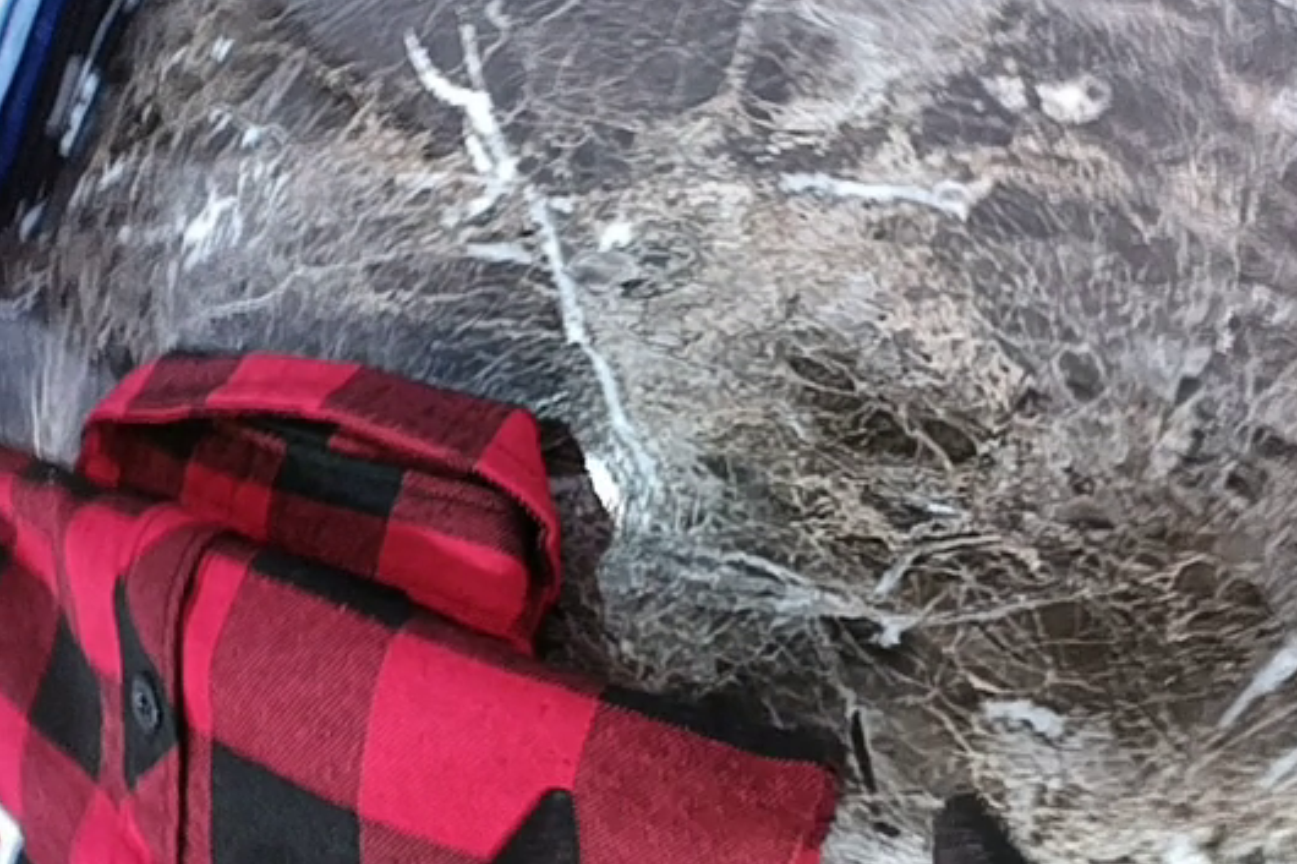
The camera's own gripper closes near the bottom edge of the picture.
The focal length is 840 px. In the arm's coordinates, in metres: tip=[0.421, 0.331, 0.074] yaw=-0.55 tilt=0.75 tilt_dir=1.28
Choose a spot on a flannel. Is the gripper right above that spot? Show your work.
Flannel: at (289, 755)
Spot straight below the gripper: (810, 776)
Offset right in the image ~ -0.098 m
Offset up in the image ~ -0.004 m
Image right, in the arm's axes = (cos(yaw), sin(yaw)) = (cos(-0.55), sin(-0.55)) = (0.853, -0.523)
Image up, in the arm's axes = (-sin(yaw), cos(yaw)) = (0.523, 0.853)
Move = offset right * image right + offset up * image up = -0.098 * (0.853, -0.523) + (-0.004) * (0.523, 0.853) = (-0.086, 0.048) m
New position = tip + move = (0.421, 0.331) + (-0.086, 0.048) = (0.335, 0.379) m
Length of the move = sqrt((-0.086)**2 + 0.048**2) = 0.098 m
Lined up (within 0.02 m)? 0.098 >= 0.02, so no
